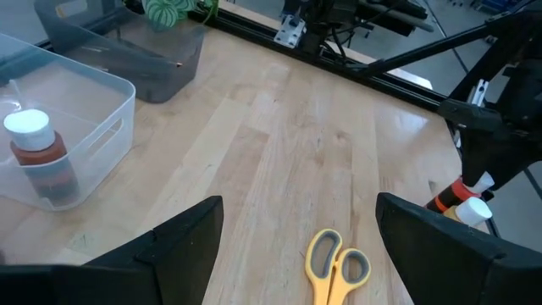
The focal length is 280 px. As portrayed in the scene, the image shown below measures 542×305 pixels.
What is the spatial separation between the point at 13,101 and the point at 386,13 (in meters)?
1.015

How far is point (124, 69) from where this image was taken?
0.373 m

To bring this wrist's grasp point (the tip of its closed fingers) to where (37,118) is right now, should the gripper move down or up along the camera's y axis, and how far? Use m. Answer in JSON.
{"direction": "up", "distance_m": 0.049}

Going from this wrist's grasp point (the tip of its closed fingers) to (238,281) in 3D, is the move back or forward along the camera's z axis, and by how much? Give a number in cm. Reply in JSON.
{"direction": "forward", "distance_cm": 16.5}

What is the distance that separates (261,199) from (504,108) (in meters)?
0.298

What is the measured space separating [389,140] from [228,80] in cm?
32.3

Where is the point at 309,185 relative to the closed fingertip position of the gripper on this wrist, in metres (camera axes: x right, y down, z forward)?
(0.041, 0.024, 0.276)

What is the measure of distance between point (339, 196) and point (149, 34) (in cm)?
42.5

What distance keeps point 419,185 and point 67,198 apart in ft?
1.572

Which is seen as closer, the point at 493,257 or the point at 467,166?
the point at 493,257

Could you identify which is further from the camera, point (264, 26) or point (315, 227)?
point (264, 26)

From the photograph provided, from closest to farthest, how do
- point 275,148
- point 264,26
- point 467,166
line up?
1. point 467,166
2. point 275,148
3. point 264,26

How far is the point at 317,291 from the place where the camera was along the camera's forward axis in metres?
0.280

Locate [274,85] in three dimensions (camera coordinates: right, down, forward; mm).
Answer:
(3, -138, 537)

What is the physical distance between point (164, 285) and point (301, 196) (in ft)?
1.032

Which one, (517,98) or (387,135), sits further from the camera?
(387,135)

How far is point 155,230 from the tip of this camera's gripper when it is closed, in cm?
5.5

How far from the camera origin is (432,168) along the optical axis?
49.5 cm

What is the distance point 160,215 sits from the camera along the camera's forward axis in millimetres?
298

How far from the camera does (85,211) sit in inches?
10.99

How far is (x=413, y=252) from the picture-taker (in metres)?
0.083

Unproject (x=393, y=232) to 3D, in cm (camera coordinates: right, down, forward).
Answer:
(4.1, 2.7, 9.4)

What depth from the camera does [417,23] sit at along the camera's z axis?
0.941 m

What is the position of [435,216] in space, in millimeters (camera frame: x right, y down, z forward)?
(49, 19, 83)

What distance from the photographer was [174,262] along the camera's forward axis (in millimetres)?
67

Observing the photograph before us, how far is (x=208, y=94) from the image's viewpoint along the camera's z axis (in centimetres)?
46.2

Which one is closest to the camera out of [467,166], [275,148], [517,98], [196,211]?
[196,211]
